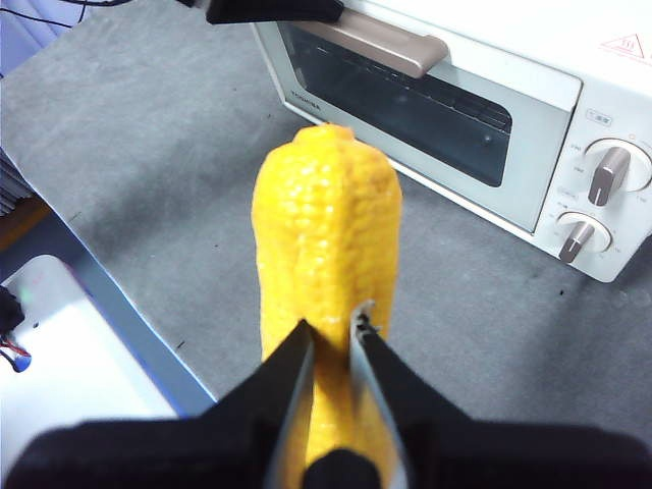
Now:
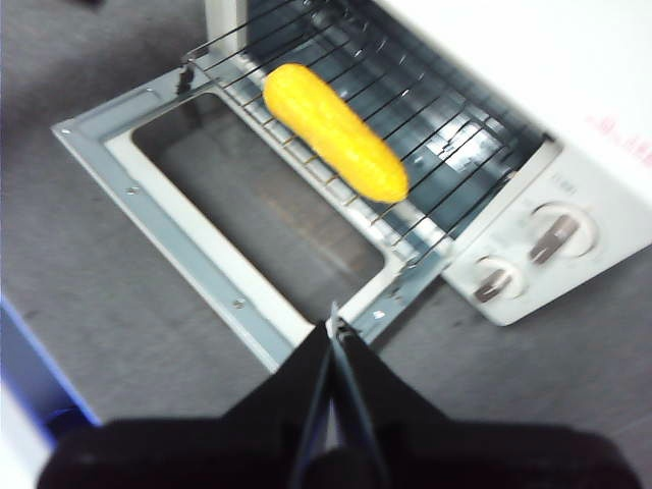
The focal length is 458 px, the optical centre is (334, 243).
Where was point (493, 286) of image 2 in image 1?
[574, 241]
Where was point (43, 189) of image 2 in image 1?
[178, 246]
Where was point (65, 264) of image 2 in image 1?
[201, 300]
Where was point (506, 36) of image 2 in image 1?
out of view
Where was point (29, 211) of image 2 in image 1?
[170, 265]
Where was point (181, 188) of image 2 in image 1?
hidden
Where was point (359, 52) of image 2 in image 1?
hidden
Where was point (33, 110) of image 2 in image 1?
[162, 187]
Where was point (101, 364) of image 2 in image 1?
[237, 376]
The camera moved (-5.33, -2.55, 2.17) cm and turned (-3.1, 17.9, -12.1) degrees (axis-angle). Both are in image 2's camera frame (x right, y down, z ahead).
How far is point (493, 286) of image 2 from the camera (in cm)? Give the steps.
In image 1: (574, 241)
Lens distortion: small
Without the rotation = (574, 241) rotated by (3.1, -17.9, 12.1) degrees = (412, 249)
Shift in x = 412 - 493 = -81 px
Pixels from centre = 412 - 334 = 78 px
Depth = (focal length · move right - pixels from centre · move ahead) / shift = (458 · (-5.33) - 78 · 2.17) / (-81) = (-2441.14 - 169.26) / (-81) = -2610.4 / (-81) = 32.2 cm
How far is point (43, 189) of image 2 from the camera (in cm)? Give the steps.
In image 1: (178, 246)
Lens distortion: small
Without the rotation = (178, 246) rotated by (3.1, -17.9, 12.1) degrees = (-1, 164)
Shift in x = -1 - 43 = -44 px
Pixels from centre = -1 - 334 = -335 px
Depth = (focal length · move right - pixels from centre · move ahead) / shift = (458 · (-5.33) - (-335) · 2.17) / (-44) = (-2441.14 - (-726.95)) / (-44) = -1714.19 / (-44) = 39.0 cm
